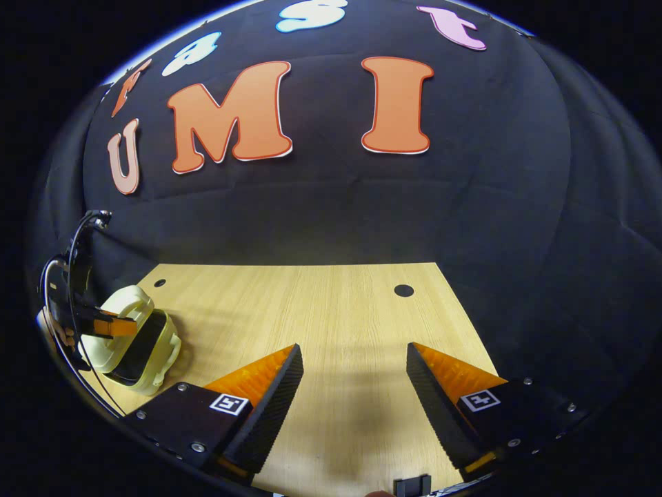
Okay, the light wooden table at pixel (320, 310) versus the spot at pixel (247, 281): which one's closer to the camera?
Should be the light wooden table at pixel (320, 310).

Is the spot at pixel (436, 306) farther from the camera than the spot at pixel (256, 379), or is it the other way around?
The spot at pixel (436, 306) is farther.

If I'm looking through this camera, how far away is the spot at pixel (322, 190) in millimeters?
That's 508 mm.

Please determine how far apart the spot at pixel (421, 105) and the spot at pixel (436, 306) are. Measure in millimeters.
Estimated: 543 mm.

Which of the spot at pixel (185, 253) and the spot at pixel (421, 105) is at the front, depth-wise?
Pretty sure it's the spot at pixel (421, 105).

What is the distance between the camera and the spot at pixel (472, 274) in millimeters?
Close to 624 mm.

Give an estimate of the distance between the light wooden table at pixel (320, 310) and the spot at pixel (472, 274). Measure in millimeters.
Looks like 512 mm.

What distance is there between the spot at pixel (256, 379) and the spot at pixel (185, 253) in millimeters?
750 mm

